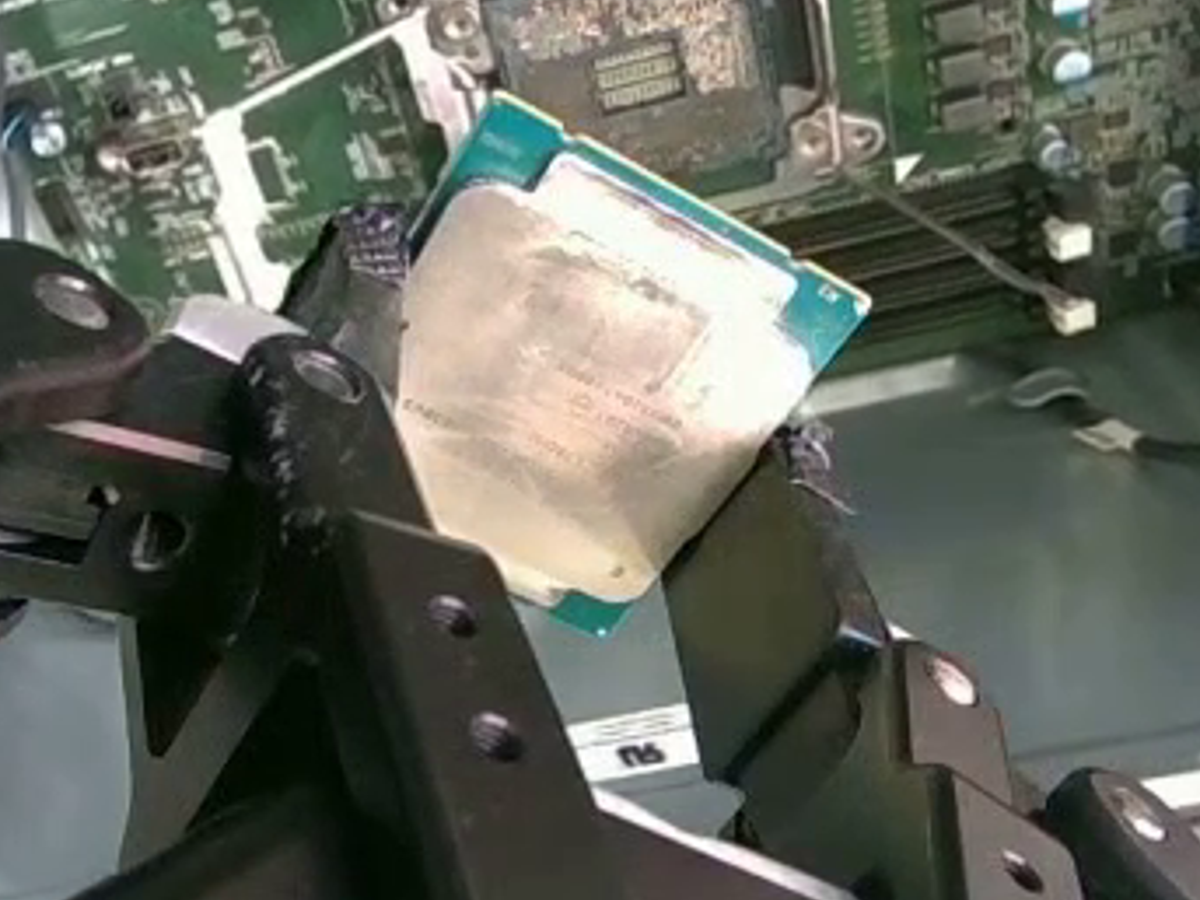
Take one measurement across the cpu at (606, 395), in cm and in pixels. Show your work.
Physical size ≈ 4.0 cm
Opposite edges: (406, 282), (744, 473)
Apparent size = √((744 − 406)² + (473 − 282)²) = 388 px
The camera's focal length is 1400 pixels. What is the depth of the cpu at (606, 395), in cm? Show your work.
Distance from the camera = focal length × physical size ÷ apparent size = 1400 × 4.0 ÷ 388 = 14.4 cm
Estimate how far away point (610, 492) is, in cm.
15.1
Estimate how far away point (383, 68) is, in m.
0.31
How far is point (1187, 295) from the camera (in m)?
0.34
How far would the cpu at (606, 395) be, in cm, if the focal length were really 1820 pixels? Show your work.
Distance from the camera = focal length × physical size ÷ apparent size = 1820 × 4.0 ÷ 388 = 18.8 cm
